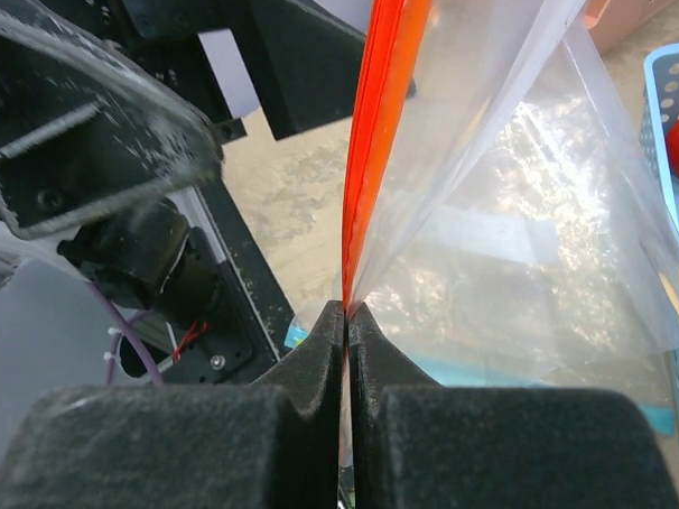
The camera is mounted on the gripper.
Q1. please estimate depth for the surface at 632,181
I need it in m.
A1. Roughly 0.318 m from the viewpoint.

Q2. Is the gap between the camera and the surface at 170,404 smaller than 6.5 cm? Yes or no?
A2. yes

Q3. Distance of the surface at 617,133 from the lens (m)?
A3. About 0.346 m from the camera.

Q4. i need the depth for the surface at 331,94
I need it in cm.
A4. Estimated at 16.7 cm.

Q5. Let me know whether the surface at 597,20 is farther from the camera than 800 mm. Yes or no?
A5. no

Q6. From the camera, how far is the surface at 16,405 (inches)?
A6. Depth: 19.2 in.

